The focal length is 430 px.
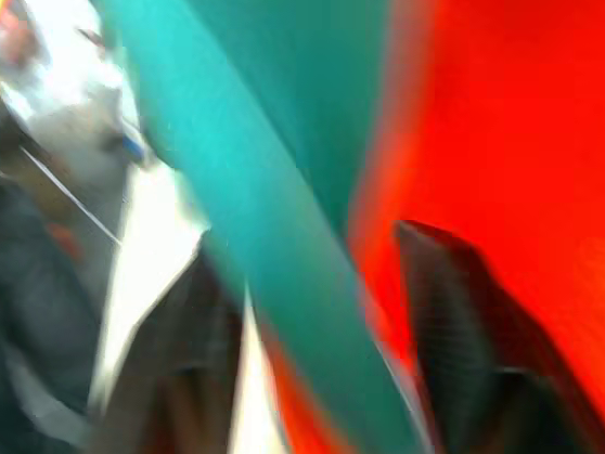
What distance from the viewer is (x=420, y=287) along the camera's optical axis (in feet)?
0.27

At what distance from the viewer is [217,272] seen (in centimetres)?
7.0

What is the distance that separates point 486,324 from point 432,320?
0.041ft

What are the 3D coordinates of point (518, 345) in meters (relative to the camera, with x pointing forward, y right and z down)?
(0.062, 0.031, 0.017)

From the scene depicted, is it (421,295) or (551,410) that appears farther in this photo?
(421,295)

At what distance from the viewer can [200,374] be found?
6.3 centimetres

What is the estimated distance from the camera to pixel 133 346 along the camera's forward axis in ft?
0.20

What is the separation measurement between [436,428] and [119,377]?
0.05 m

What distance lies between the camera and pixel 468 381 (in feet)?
0.21

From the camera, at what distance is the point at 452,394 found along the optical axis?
0.07 metres

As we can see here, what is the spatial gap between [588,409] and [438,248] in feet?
0.10

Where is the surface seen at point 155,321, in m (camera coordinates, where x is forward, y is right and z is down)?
(0.066, -0.023, 0.015)

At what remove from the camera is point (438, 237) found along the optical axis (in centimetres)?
8.2

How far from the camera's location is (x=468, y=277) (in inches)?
2.86

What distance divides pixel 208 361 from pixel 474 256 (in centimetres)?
5.0

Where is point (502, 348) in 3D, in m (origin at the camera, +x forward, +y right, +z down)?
(0.062, 0.029, 0.017)

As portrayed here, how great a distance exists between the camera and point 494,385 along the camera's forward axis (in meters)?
0.06
